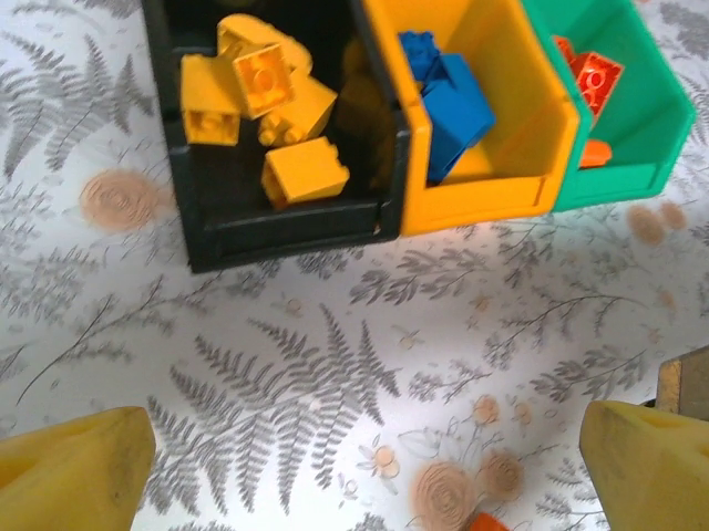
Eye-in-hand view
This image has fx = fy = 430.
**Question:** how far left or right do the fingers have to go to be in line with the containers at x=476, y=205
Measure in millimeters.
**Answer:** Right by 72 mm.

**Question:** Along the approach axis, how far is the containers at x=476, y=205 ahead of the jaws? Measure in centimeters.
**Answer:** 19.3 cm.

